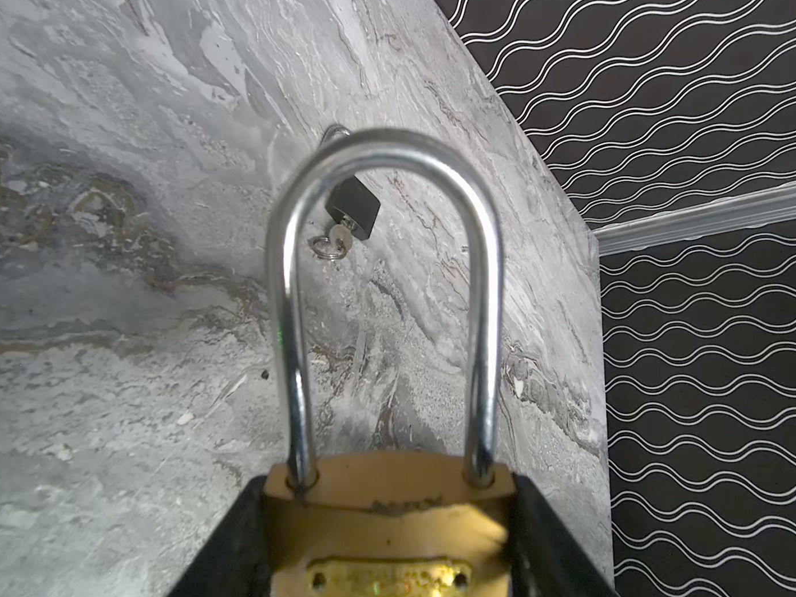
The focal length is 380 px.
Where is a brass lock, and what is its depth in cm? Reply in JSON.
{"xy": [387, 526], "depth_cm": 7.6}
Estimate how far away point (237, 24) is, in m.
0.210
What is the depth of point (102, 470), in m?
0.142
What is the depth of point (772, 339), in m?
0.539
